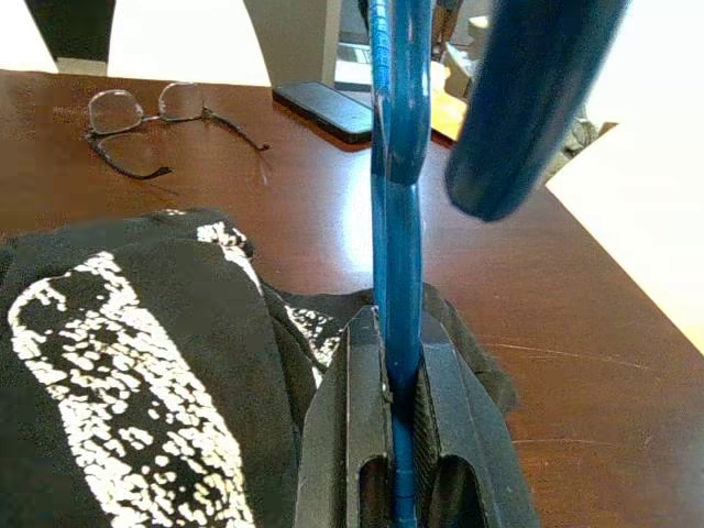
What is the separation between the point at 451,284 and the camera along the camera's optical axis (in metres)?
0.328

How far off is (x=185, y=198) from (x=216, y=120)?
6.82 inches

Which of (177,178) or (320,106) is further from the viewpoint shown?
(320,106)

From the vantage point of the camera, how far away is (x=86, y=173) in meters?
0.387

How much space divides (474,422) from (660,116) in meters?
0.579

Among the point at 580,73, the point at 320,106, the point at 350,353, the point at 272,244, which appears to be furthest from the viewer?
the point at 320,106

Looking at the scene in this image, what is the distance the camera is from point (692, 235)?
1.496 feet

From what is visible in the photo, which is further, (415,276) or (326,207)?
(326,207)

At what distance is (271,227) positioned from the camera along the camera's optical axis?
35.6 cm

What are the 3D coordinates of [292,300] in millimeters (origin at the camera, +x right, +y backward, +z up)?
(-39, -284, -29)

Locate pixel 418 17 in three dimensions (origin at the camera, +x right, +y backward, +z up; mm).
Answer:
(10, -66, 36)

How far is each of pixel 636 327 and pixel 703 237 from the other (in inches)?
8.23

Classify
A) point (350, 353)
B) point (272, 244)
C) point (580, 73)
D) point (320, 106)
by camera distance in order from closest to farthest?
point (580, 73) < point (350, 353) < point (272, 244) < point (320, 106)

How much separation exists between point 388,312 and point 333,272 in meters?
0.242

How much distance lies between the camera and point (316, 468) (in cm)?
6.5

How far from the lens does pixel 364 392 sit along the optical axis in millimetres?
75

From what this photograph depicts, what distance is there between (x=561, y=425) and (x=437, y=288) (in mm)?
118

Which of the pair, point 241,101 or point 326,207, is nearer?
point 326,207

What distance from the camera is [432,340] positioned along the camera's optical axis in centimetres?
8.7

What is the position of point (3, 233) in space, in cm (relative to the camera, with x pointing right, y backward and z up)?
(-24.7, -31.2, 1.5)

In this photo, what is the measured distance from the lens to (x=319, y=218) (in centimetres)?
37.2

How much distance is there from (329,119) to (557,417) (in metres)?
0.395

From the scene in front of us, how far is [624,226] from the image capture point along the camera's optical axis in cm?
51.4
